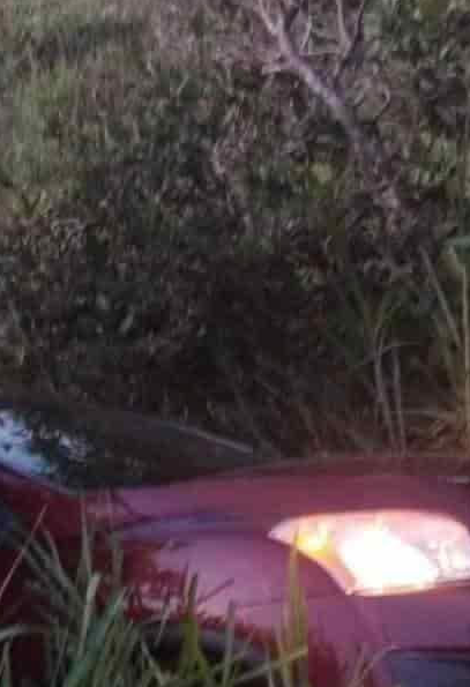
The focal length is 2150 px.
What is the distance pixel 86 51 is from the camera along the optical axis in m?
14.6

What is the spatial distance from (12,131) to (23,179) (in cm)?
114

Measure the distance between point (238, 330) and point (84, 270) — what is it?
74cm

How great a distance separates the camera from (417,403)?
7442 mm

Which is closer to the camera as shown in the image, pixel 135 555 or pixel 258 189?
pixel 135 555

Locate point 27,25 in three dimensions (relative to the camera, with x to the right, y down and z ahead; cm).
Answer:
(-163, -249, 1679)

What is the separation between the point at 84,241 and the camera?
9.01 meters

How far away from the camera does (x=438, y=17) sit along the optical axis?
8554 millimetres

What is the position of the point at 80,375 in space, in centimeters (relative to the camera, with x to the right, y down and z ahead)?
(-65, 14, 899)

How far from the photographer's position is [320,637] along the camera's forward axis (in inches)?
196

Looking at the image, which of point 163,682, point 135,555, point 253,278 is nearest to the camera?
point 163,682

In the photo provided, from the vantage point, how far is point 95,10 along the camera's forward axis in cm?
1642

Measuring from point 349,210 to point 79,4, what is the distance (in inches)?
360

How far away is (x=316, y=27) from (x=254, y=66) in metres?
0.32

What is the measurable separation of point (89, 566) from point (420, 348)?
3124 mm

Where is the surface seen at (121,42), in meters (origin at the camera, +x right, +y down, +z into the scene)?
(-0.62, -1.66, 11.84)

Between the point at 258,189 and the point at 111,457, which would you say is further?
the point at 258,189

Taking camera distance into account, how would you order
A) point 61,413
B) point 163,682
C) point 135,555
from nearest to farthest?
point 163,682 < point 135,555 < point 61,413

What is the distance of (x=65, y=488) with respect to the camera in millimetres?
5651

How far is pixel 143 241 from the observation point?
8.85 m

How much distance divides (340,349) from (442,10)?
156 cm

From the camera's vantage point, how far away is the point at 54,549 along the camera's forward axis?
5328 millimetres

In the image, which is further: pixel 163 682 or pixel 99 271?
pixel 99 271
